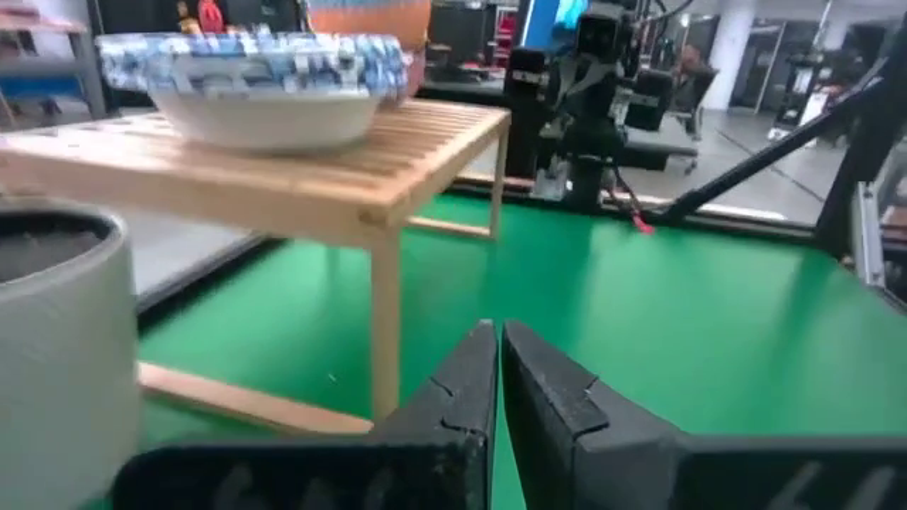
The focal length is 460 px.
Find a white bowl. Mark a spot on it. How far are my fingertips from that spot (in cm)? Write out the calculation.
Where the fingertips would meet: pixel (500, 338), depth ≈ 11.0 cm
White bowl: pixel (275, 125), depth ≈ 25.1 cm
Forward = object depth - fingertip depth = 25.1 - 11.0 = 14.1 cm
Right of the fingertips ≈ -11.1 cm
Down from the fingertips ≈ -9.2 cm
Distance = √(forward² + right² + down²) = √(14.1² + (-11.1)² + (-9.2)²) = 20.2 cm
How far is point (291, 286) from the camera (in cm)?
48.3
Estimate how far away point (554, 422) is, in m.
0.065
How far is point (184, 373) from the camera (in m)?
0.354
